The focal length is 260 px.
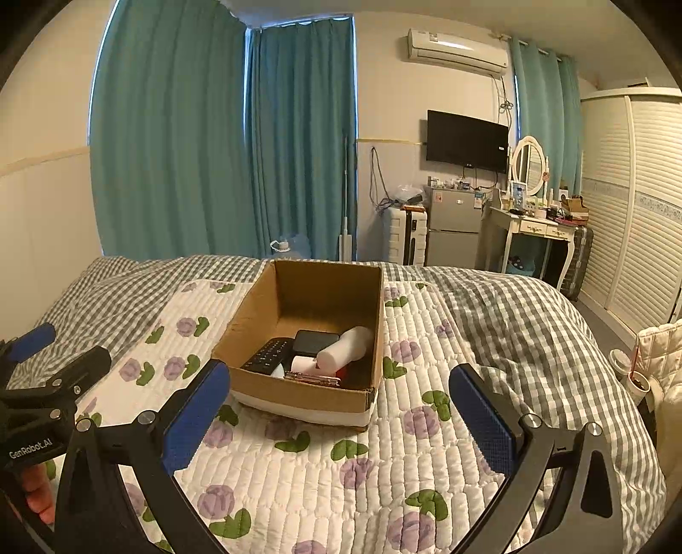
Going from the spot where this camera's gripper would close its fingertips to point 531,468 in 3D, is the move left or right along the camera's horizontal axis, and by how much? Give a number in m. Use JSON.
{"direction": "right", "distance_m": 0.049}

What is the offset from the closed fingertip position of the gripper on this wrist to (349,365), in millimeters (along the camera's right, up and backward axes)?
(12, -78, -242)

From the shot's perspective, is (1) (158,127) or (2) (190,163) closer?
(1) (158,127)

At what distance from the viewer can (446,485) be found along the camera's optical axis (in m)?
0.174

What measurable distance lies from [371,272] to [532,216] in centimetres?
191.9

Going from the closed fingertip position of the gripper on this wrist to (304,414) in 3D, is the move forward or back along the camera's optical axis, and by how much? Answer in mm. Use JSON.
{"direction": "forward", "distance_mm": 145}

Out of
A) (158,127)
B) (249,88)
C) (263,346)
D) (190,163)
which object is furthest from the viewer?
(249,88)

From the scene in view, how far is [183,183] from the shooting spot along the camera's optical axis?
1.205 meters

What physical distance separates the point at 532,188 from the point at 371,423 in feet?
7.757

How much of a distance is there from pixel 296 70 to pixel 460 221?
6.165 feet

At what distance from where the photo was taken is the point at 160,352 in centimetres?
36.5

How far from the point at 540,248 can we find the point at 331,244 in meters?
1.948

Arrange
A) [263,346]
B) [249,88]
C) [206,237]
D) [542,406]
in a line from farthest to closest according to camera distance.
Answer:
1. [249,88]
2. [206,237]
3. [263,346]
4. [542,406]

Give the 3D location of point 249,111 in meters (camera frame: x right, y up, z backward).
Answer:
(-0.786, 1.521, -1.821)

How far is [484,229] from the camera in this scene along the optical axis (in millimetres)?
1882

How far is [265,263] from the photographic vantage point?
661mm

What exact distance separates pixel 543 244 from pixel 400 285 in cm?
219.3

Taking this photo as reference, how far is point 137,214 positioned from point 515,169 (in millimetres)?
2612

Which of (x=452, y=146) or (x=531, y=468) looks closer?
(x=531, y=468)

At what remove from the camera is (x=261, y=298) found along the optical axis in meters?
0.397

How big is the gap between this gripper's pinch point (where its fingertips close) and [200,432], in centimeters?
7.7

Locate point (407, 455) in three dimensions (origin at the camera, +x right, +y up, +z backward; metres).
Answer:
(0.073, -0.183, -0.235)

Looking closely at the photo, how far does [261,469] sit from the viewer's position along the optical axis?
9.21 inches

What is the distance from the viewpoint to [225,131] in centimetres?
155.0

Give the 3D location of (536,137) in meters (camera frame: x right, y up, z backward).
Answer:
(1.689, 1.283, -1.521)

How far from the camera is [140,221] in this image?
970 mm

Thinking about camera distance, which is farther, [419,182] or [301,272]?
[419,182]
